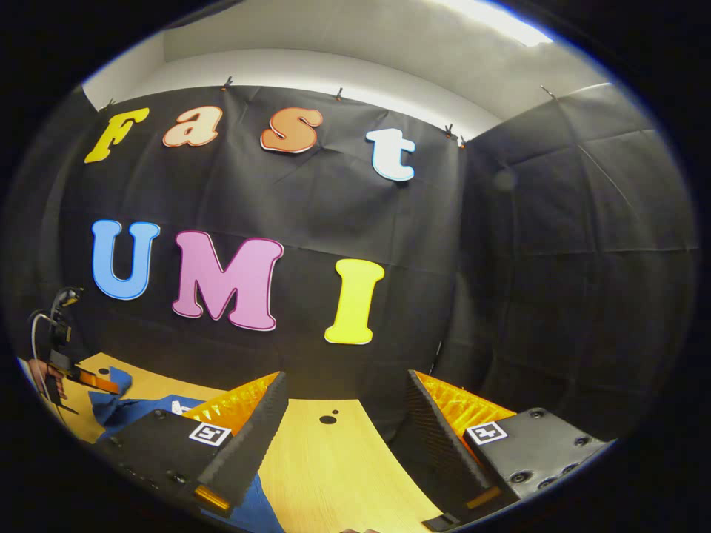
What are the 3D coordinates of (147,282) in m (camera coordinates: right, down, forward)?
(-0.684, 0.054, 0.561)

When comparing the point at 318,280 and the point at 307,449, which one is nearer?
the point at 307,449

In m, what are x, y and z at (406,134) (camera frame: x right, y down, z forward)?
(0.274, -0.778, 1.038)

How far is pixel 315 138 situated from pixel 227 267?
2.210 ft

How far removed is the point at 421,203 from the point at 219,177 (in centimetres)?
82.2

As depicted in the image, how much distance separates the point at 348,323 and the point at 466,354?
512 mm

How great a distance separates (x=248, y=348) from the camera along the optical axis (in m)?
0.707

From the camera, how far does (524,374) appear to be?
550 mm

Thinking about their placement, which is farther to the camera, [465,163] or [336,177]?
[465,163]

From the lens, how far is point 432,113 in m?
1.220

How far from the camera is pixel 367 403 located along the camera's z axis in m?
0.853

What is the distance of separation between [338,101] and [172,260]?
3.624 feet

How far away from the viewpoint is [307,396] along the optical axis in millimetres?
773

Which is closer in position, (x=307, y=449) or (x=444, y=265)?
(x=307, y=449)

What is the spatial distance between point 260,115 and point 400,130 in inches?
27.06

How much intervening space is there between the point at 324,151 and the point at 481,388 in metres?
1.208

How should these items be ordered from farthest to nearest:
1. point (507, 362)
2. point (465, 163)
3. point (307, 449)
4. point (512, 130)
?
point (465, 163)
point (512, 130)
point (507, 362)
point (307, 449)

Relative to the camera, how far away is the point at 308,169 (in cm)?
81.0

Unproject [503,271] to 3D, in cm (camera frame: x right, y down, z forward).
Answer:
(56.6, 1.7, 78.0)

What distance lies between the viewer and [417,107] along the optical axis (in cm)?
118.8

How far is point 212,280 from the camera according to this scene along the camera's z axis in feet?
2.185

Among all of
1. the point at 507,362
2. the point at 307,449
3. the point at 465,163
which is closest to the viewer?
the point at 307,449

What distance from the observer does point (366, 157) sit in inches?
36.15
